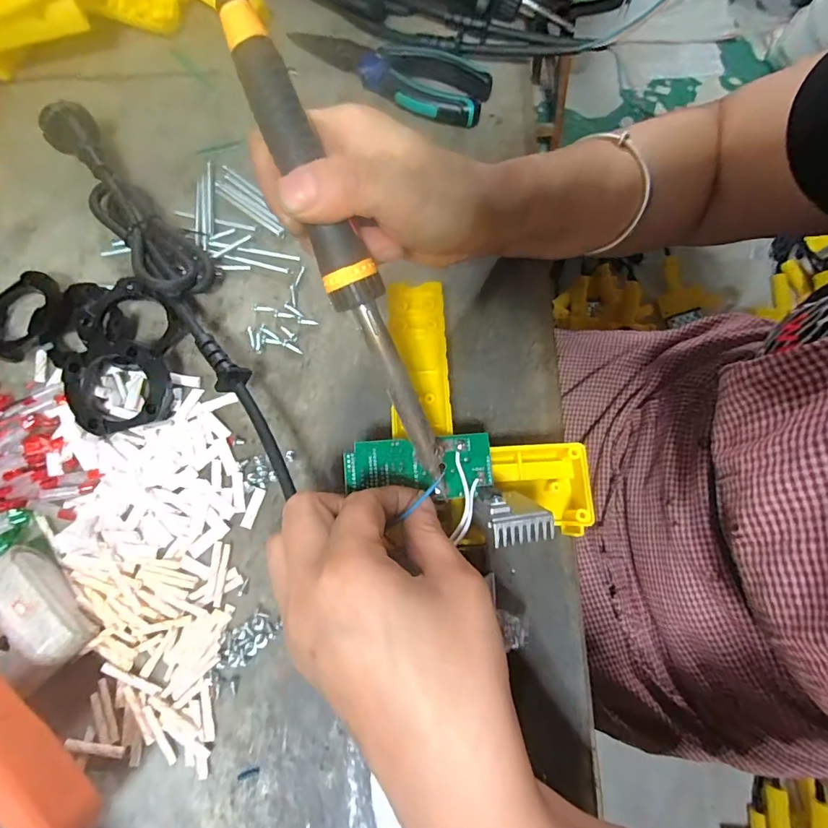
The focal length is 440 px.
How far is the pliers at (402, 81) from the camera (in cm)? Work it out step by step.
Edge pixels: (288, 36), (492, 83)
Physical span across the view ≈ 15.8 cm
Span in the image = sqrt((492 - 288)^2 + (83 - 36)^2) = 209 px
Distance from the camera = focal length * physical span / span in the image = 440 * 15.8 / 209 = 33.3 cm
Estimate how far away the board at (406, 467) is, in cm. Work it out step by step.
Edge pixels: (343, 474), (491, 464)
Physical span across the view ≈ 7.7 cm
Span in the image = sqrt((491 - 343)^2 + (474 - 464)^2) = 148 px
Distance from the camera = focal length * physical span / span in the image = 440 * 7.7 / 148 = 22.9 cm
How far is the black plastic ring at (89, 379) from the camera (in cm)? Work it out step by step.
Edge pixels: (64, 388), (173, 388)
Physical span across the view ≈ 6.4 cm
Span in the image = 173 - 64 = 109 px
Distance from the camera = focal length * physical span / span in the image = 440 * 6.4 / 109 = 25.8 cm
